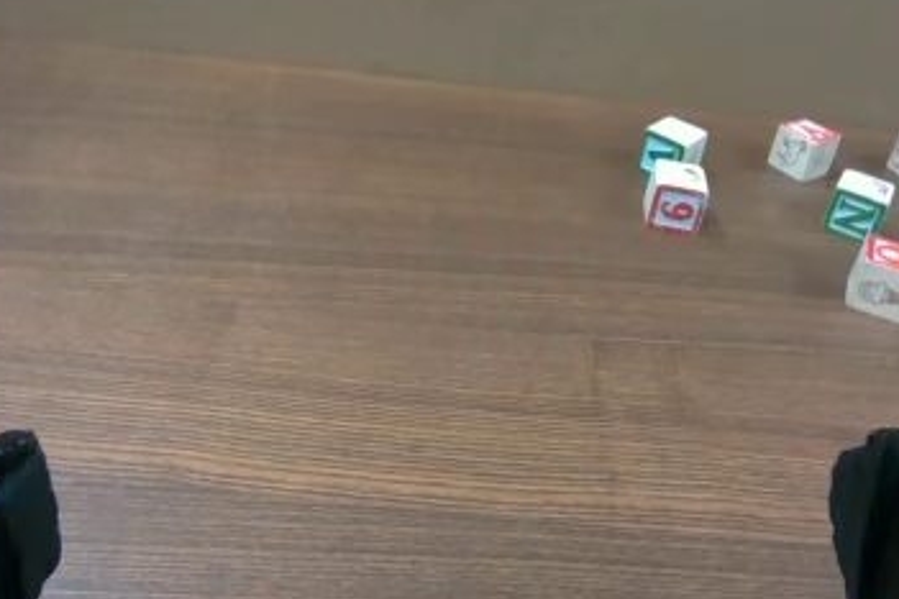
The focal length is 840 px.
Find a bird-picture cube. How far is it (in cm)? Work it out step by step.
Position in the image: (674, 195)
Edges: (668, 231), (685, 164)
Size in the image = √((685 − 668)² + (231 − 164)²) = 69 px
Actual size ≈ 4.0 cm
Depth = focal length × actual size ÷ size in the image = 840 × 4.0 ÷ 69 = 48.7 cm
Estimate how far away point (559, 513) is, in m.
0.30
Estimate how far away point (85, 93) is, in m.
0.54
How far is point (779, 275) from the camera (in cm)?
44.6
